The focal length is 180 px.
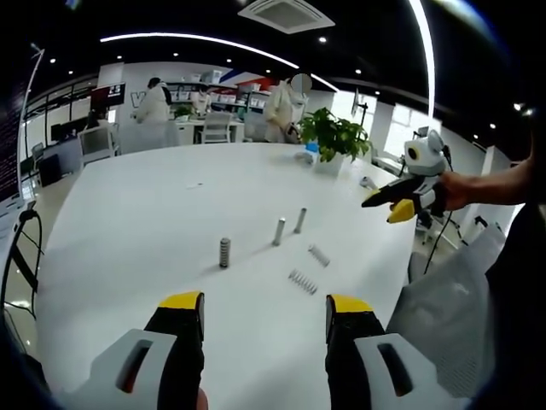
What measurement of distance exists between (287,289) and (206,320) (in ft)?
0.429

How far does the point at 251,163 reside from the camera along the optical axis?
2.646ft

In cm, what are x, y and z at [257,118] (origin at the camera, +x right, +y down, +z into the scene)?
(-15.6, -133.6, 230.5)

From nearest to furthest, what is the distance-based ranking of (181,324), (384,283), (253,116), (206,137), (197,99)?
1. (181,324)
2. (384,283)
3. (253,116)
4. (206,137)
5. (197,99)

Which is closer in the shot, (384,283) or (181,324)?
(181,324)

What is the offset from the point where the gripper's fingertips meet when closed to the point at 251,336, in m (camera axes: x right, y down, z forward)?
(-0.025, 0.096, 0.073)

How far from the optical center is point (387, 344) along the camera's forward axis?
0.150 feet

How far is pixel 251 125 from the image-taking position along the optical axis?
2242 mm

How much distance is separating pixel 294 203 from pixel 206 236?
0.281 meters

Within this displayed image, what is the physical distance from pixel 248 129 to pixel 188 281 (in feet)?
7.779

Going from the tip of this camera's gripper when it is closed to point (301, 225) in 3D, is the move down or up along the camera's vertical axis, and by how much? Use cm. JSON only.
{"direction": "up", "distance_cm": 3.2}

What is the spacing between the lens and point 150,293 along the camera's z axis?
0.203 metres

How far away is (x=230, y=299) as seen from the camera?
0.232 metres

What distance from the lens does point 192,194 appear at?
0.471 metres

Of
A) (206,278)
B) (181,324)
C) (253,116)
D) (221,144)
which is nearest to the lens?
(181,324)

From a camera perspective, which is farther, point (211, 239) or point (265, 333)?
point (211, 239)

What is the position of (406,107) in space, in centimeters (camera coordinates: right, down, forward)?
(417.8, -318.9, 352.2)

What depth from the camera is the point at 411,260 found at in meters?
0.815

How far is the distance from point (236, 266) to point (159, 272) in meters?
0.131

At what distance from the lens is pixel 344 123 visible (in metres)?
0.742

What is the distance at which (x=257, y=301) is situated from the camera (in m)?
0.237

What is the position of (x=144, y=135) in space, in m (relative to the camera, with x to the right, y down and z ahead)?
(-0.792, -0.496, 0.880)

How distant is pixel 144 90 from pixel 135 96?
0.333m

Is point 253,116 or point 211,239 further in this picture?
point 253,116

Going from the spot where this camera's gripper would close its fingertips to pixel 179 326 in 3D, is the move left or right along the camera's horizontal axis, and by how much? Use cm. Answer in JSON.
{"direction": "left", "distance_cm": 4.3}

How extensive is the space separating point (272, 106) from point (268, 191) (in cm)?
132.1

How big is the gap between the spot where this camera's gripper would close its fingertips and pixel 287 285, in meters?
0.168
